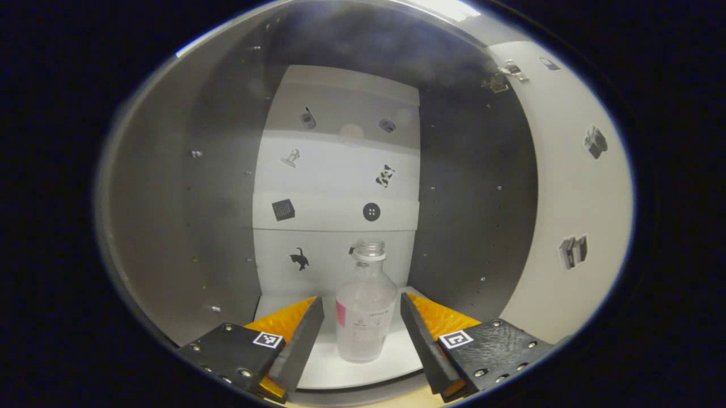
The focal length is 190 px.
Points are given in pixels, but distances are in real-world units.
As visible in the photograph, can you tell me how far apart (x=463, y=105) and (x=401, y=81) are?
228 mm

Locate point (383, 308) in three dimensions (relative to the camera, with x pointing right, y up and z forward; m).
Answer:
(0.021, -0.110, 0.147)

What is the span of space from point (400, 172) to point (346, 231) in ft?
0.637

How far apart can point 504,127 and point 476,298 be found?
319 millimetres

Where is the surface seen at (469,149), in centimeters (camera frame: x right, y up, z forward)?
(19.7, 11.7, 27.1)

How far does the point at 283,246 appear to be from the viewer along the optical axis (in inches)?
13.26

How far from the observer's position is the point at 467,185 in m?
0.281

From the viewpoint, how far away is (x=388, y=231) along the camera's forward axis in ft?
1.325

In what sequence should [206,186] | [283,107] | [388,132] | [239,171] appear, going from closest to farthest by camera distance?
[206,186], [239,171], [283,107], [388,132]

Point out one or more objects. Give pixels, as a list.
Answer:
- clear bottle (366, 309)
- cabinet door (573, 198)

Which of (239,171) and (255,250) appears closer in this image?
(239,171)

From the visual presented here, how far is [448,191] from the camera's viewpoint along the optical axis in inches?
12.92

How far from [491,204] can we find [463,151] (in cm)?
12.8

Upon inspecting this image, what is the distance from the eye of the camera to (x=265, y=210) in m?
0.318

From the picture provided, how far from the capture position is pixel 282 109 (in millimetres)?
312

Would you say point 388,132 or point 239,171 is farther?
point 388,132

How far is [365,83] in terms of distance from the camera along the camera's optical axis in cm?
36.4

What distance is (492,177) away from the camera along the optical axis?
228 millimetres
